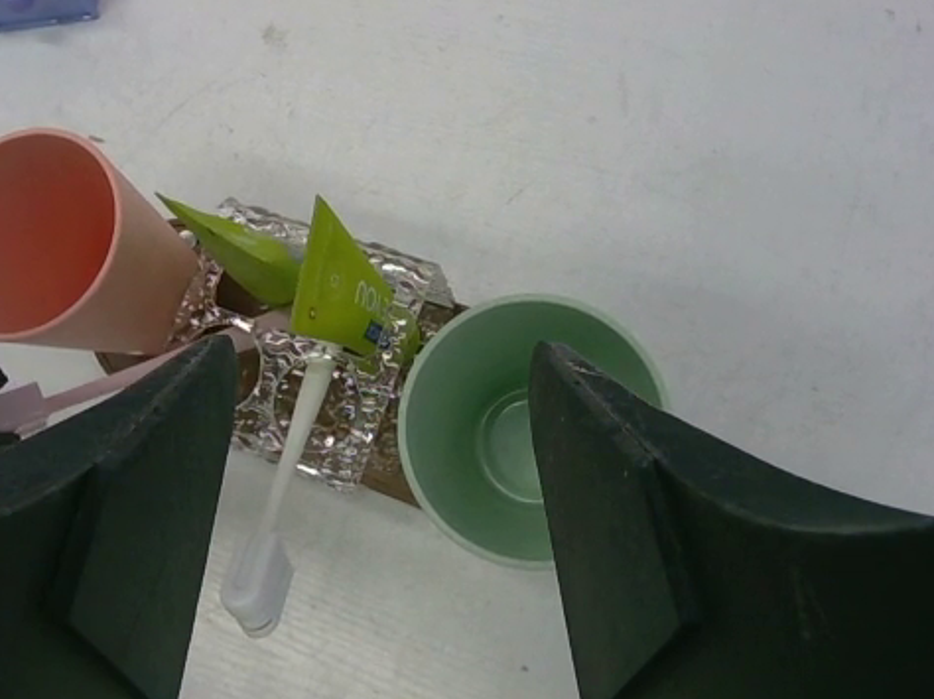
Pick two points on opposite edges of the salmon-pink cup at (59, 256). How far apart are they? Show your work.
Physical size ≈ 8.5 cm
Endpoints: (51, 346), (72, 134)
Size in the image = sqrt((72 - 51)^2 + (346 - 134)^2) = 213 px
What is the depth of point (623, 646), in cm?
9.1
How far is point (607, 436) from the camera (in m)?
0.10
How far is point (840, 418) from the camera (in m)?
0.37
